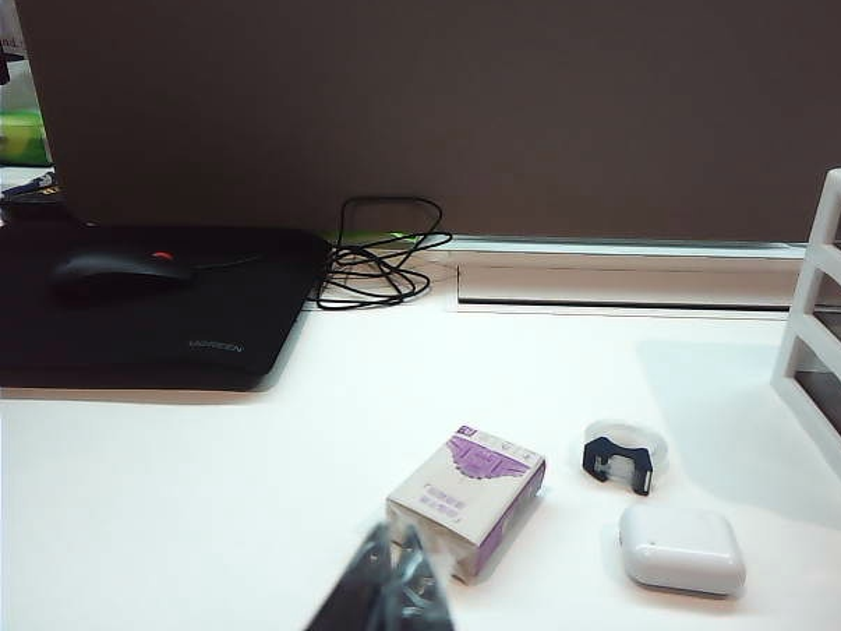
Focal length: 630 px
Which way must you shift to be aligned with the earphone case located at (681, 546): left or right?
Right

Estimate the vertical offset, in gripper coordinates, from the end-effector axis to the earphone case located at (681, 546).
17.1 cm down

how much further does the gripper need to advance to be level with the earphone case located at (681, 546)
Approx. 14.4 cm

